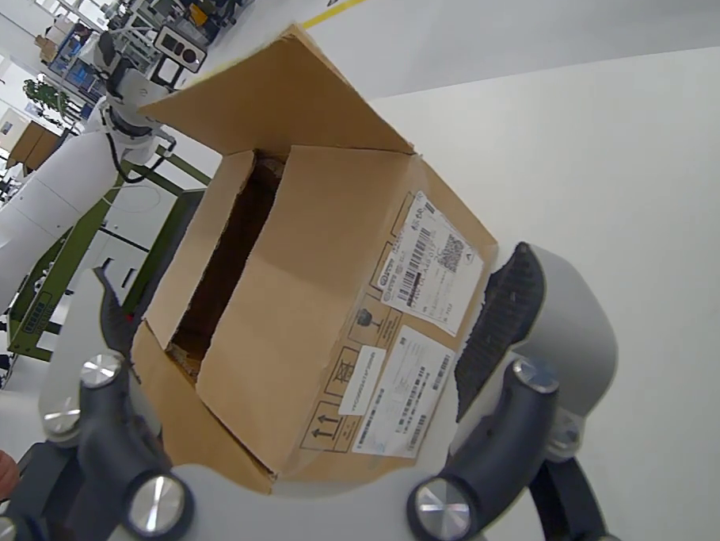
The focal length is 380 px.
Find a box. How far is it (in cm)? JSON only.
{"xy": [308, 319], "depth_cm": 26.3}
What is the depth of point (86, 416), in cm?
7.2
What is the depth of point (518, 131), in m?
0.390
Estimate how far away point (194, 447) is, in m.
0.300
